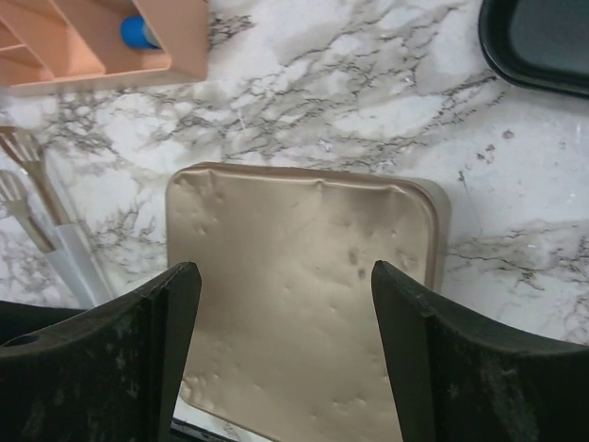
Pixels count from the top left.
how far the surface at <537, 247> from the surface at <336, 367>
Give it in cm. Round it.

14 centimeters

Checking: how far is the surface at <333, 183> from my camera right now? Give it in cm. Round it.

21 centimeters

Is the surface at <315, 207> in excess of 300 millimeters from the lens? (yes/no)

No

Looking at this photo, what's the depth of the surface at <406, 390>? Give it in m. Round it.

0.10 meters

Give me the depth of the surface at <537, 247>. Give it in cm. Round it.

22 centimeters

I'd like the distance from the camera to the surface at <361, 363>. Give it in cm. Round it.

22 centimeters

